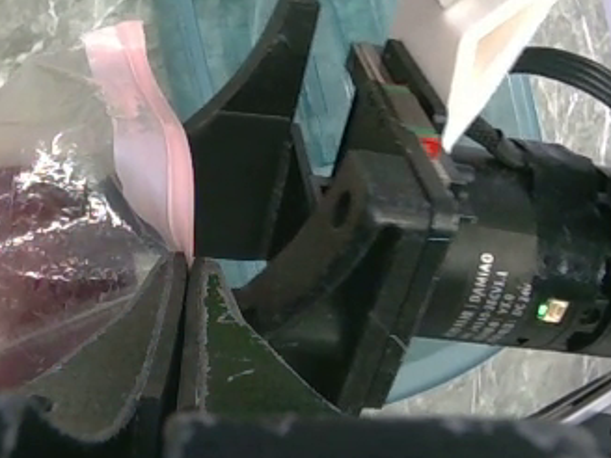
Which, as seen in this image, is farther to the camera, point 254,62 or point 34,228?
point 254,62

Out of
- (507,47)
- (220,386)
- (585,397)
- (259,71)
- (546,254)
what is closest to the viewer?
(220,386)

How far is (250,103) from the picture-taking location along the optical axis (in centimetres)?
23.4

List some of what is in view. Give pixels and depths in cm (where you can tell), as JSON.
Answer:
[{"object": "teal tray", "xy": [190, 15]}, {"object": "pink zipper", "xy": [142, 118], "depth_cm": 16.6}, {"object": "red apple", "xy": [4, 276], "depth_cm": 17.3}]

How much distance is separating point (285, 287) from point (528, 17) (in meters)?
0.080

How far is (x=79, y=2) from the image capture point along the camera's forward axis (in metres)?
0.384

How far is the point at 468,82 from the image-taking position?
0.169 metres

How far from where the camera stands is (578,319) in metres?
0.203

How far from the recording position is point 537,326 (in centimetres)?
20.2

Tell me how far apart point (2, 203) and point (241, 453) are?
158 millimetres

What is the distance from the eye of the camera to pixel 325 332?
5.97 inches

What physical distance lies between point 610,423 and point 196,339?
625 mm

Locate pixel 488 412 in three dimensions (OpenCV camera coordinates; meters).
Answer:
(0.134, 0.135, 0.565)

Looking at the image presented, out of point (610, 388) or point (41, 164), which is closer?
point (41, 164)

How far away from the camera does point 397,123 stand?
0.521 ft

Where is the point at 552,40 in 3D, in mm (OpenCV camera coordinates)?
(214, -166, 655)

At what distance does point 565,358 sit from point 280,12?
0.491 meters

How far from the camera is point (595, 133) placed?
68.3cm
